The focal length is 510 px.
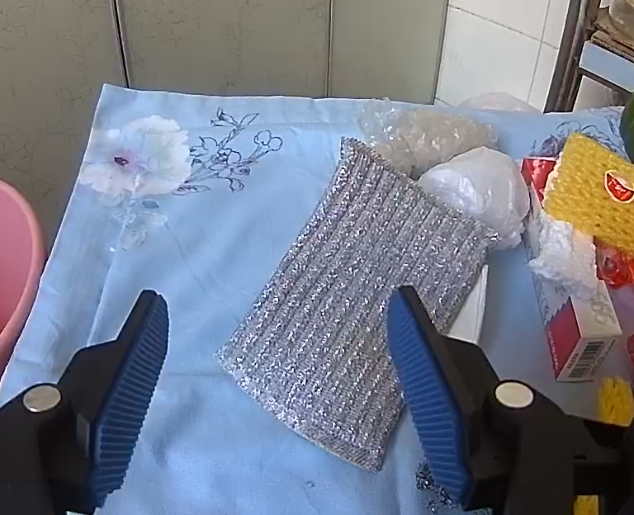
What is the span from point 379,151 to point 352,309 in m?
0.131

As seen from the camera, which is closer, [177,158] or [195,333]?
[195,333]

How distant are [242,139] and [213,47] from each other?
17.97 inches

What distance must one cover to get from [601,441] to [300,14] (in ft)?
2.784

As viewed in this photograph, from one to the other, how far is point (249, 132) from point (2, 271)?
225mm

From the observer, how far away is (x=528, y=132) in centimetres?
36.6

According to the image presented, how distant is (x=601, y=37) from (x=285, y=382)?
52.6 cm

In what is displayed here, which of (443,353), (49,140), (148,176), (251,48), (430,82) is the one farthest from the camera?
(430,82)

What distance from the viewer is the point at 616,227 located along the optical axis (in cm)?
22.3

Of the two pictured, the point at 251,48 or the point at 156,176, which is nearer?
the point at 156,176

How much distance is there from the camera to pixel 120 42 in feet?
2.024

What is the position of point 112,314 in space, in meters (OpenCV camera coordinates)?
(-0.103, 0.032, 0.245)

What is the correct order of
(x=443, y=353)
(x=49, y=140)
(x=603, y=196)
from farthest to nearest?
(x=49, y=140), (x=603, y=196), (x=443, y=353)

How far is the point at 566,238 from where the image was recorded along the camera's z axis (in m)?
0.227

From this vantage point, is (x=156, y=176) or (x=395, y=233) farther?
(x=156, y=176)

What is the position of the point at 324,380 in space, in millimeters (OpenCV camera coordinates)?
(4, 53, 216)

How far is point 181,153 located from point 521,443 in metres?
0.313

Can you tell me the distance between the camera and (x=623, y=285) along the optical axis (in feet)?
0.900

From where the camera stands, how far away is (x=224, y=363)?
23.2 centimetres

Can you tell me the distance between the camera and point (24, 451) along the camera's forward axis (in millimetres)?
64

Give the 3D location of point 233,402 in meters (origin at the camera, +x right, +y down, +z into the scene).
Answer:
(-0.036, 0.066, 0.221)

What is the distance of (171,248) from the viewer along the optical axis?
0.926ft

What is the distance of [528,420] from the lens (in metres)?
0.077
